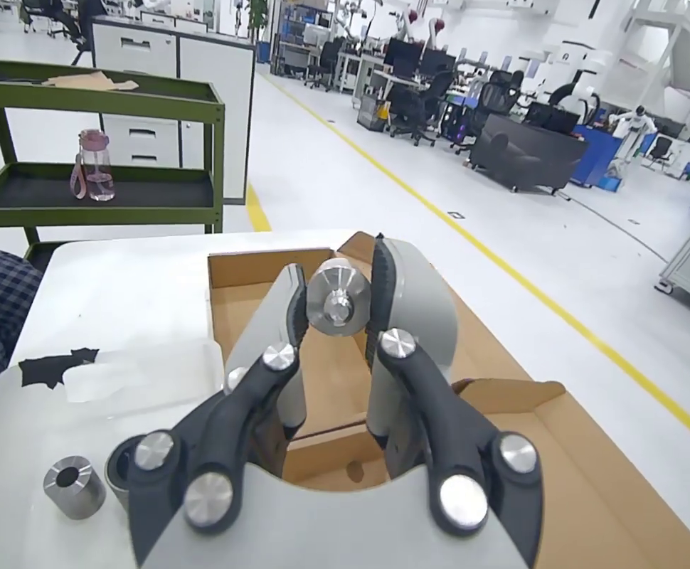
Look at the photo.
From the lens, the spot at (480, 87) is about 4.46 m away.
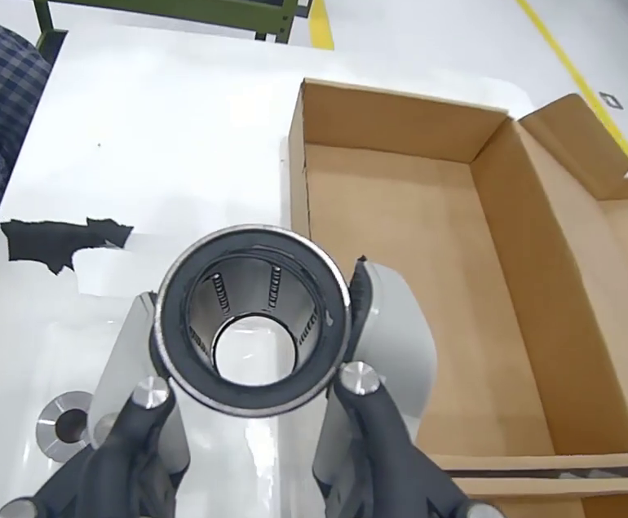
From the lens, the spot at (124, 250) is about 0.21 m away.
